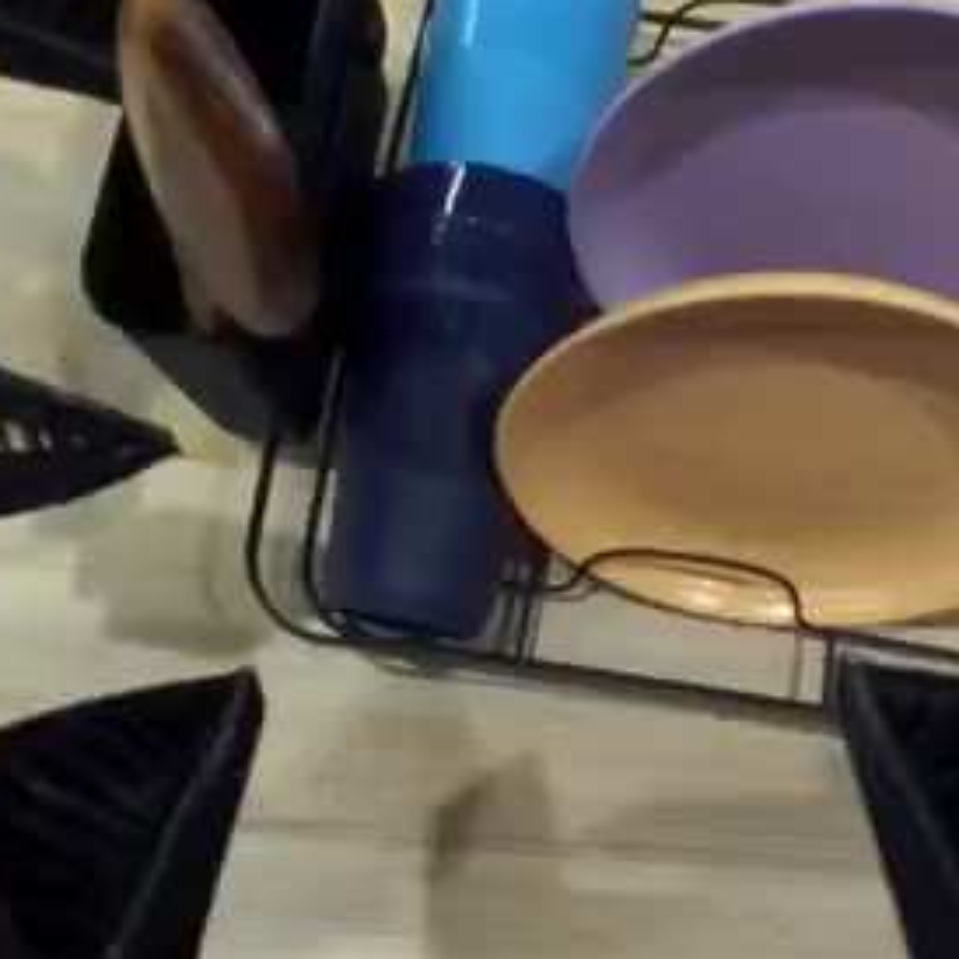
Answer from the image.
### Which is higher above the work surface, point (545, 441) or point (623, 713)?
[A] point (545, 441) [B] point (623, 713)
A

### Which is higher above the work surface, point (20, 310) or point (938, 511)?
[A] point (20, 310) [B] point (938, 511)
B

